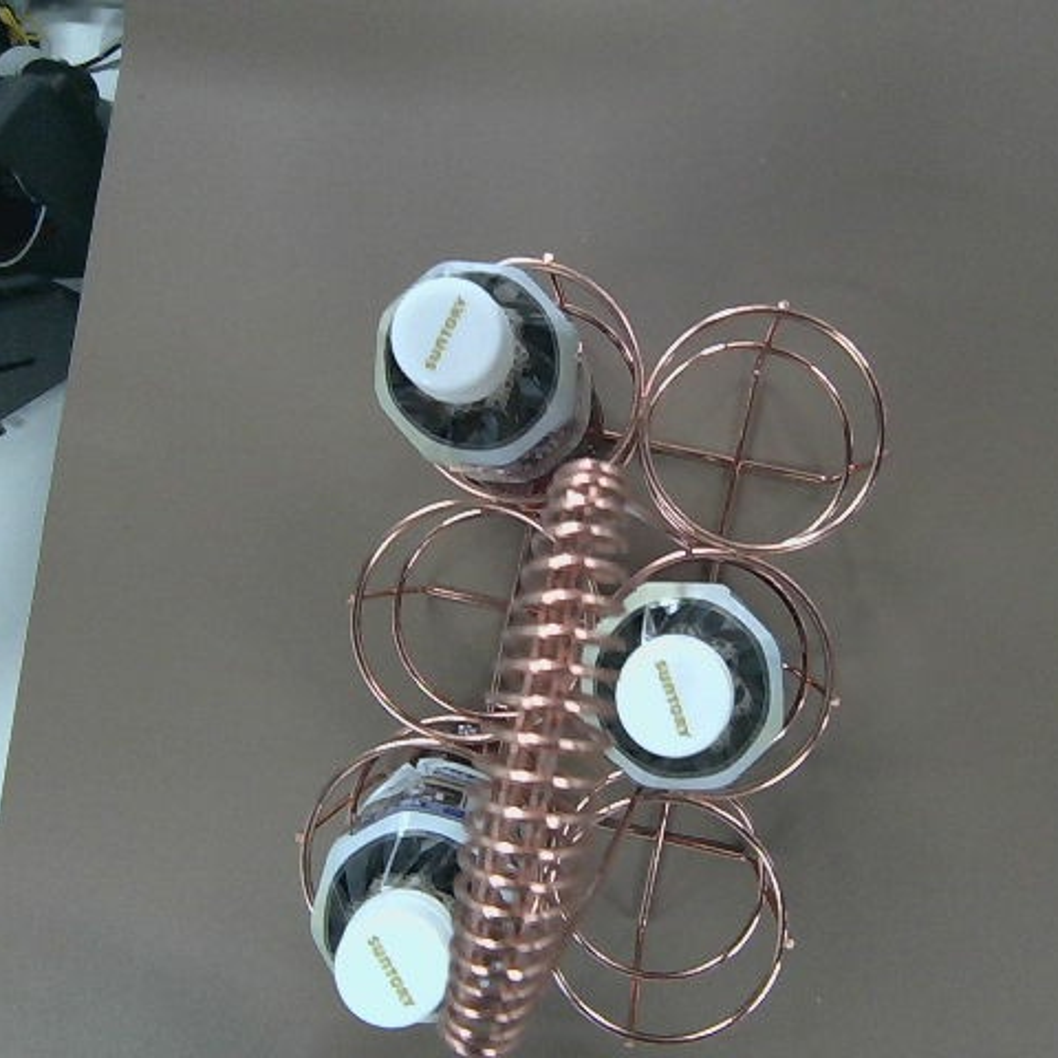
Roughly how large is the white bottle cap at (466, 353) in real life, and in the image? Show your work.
True size: about 3.3 cm
Edges: (405, 293), (499, 386)
Apparent size = sqrt((499 - 405)^2 + (386 - 293)^2) = 132 px
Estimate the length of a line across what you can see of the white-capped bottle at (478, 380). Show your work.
True size: about 5.8 cm
Edges: (410, 442), (558, 309)
Apparent size = sqrt((558 - 410)^2 + (442 - 309)^2) = 199 px
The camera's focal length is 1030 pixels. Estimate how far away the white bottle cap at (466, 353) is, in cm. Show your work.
Distance = focal length * true size / apparent size = 1030 * 3.3 / 132 = 25.8 cm
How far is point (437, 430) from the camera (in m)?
0.30
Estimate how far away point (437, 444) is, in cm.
30.2
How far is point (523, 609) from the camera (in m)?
0.27
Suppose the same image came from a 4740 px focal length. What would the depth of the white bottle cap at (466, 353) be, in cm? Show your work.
Distance = focal length * true size / apparent size = 4740 * 3.3 / 132 = 118.5 cm
